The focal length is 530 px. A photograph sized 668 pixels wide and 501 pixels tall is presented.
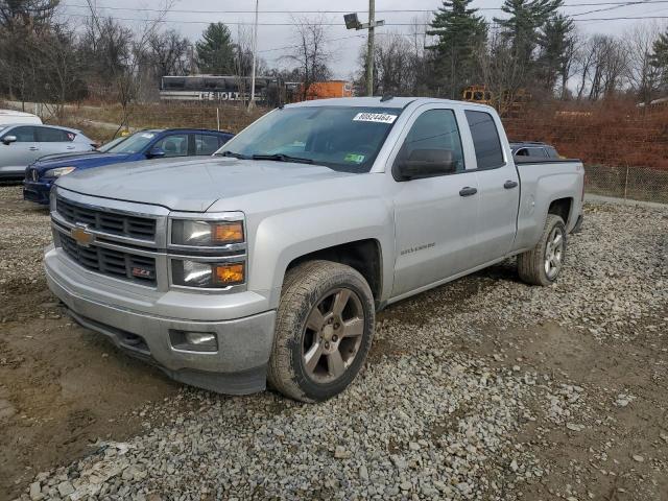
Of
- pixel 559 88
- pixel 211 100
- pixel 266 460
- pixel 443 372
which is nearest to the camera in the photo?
pixel 266 460

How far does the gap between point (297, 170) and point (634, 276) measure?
5125mm

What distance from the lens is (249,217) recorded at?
8.79 ft

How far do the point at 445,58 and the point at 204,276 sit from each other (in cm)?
4697

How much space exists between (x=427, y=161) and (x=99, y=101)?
33.3m

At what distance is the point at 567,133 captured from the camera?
18.4 m

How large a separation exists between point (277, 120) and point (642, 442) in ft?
11.4

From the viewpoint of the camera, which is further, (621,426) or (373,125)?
(373,125)

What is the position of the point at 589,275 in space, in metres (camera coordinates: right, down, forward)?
(3.12, 0.30, 6.50)

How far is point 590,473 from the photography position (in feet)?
8.95

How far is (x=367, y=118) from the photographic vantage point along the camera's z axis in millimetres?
3959

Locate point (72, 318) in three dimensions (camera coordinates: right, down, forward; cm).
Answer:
(-160, 42, 326)

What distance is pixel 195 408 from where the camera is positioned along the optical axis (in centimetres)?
313

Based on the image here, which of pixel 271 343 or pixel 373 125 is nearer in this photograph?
pixel 271 343

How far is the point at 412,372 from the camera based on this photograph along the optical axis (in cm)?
371

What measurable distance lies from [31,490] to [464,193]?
3365mm

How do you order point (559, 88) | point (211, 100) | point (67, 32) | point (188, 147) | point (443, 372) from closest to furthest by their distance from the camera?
point (443, 372) < point (188, 147) < point (67, 32) < point (211, 100) < point (559, 88)

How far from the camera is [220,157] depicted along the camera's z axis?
4.19m

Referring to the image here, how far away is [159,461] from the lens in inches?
104

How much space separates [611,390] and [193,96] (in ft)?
132

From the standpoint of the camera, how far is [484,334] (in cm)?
449

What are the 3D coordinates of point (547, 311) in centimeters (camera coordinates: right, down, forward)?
(206, 59, 514)

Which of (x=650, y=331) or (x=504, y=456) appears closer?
(x=504, y=456)
